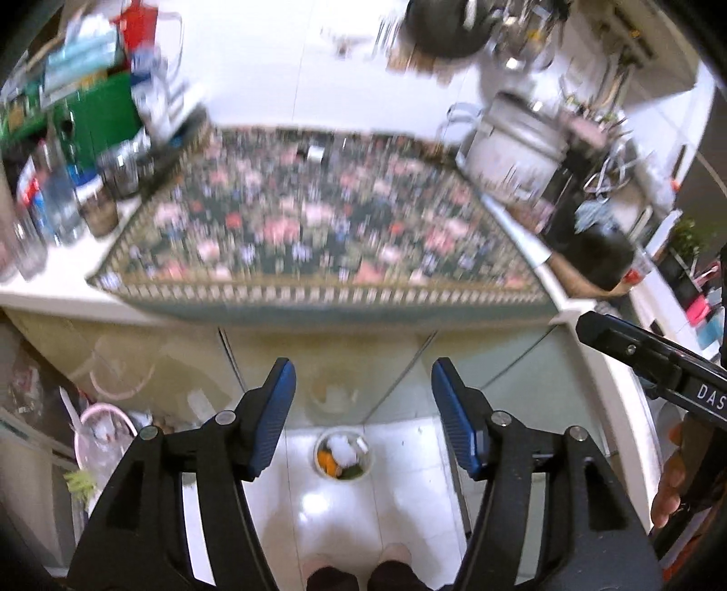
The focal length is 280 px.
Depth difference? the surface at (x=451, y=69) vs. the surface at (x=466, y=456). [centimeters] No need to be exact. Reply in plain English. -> The depth of the surface at (x=451, y=69) exceeds that of the surface at (x=466, y=456) by 48 centimetres.
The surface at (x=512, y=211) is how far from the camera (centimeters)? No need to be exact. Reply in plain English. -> In this image, the depth of the surface at (x=512, y=211) is roughly 62 centimetres.
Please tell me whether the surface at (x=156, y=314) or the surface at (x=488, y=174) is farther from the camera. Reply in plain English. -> Of the surface at (x=156, y=314) and the surface at (x=488, y=174), the one farther from the camera is the surface at (x=488, y=174).
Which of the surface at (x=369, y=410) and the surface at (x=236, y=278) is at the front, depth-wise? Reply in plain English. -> Of the two, the surface at (x=369, y=410) and the surface at (x=236, y=278), the one nearest the camera is the surface at (x=236, y=278).
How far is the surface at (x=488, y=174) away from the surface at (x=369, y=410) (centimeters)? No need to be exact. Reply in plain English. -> The distance from the surface at (x=488, y=174) to the surface at (x=369, y=410) is 73 centimetres.
